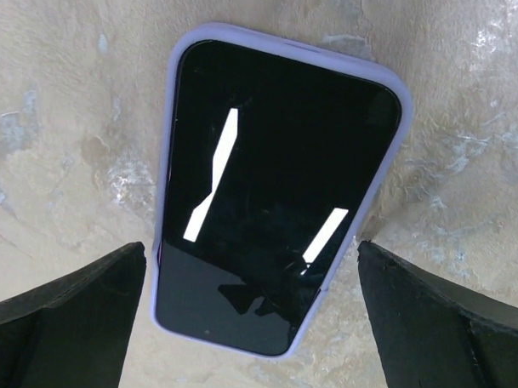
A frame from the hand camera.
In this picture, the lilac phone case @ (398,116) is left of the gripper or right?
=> right
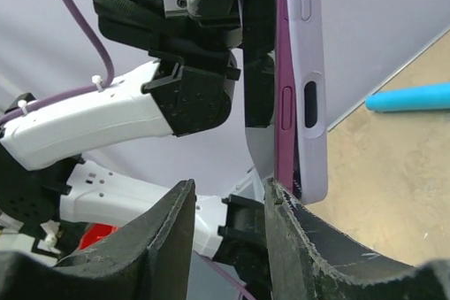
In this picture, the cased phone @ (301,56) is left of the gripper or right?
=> right
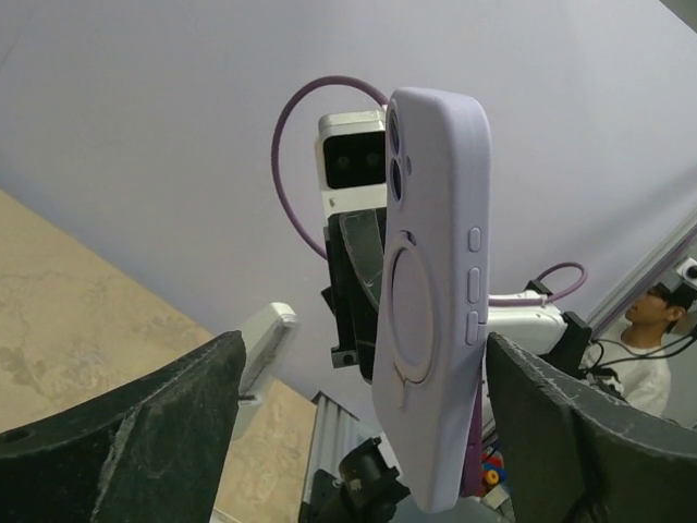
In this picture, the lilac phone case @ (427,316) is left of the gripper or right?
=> right
